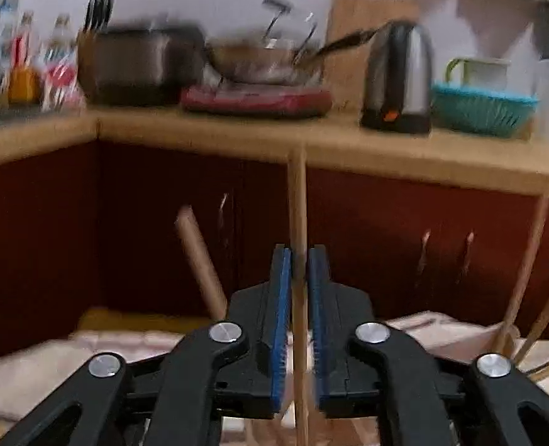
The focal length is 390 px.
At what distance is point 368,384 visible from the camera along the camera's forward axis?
0.232ft

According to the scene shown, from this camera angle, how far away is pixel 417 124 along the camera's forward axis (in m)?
0.690

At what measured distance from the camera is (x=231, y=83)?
827mm

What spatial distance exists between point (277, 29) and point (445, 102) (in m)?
0.415

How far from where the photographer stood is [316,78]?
2.950 feet

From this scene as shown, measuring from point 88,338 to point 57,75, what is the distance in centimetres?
77.3

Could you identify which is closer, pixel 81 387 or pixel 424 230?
pixel 81 387

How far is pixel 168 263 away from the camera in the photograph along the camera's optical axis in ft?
2.656

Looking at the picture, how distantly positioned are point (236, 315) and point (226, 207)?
62.1 centimetres

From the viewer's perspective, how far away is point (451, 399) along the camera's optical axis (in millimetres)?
65

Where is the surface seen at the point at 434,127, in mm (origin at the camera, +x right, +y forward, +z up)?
(375, 828, 215)

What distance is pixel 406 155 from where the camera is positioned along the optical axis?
0.549 metres

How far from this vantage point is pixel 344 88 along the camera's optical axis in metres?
1.014

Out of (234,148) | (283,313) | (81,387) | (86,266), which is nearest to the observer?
(81,387)

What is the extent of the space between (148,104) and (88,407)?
907 millimetres

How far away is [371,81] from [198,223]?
17.08 inches

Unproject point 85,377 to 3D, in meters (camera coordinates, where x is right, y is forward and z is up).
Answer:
(-0.036, 0.065, -0.031)

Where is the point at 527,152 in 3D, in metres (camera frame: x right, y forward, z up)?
(0.491, 0.626, 0.121)

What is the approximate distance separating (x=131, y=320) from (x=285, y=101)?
1.659 feet

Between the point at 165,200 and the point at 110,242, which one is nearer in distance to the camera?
the point at 165,200

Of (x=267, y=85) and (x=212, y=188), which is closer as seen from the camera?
(x=212, y=188)

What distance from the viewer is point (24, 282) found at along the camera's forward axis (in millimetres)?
628

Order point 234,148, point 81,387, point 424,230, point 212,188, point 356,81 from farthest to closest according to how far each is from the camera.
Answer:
point 356,81 > point 212,188 > point 234,148 > point 424,230 > point 81,387
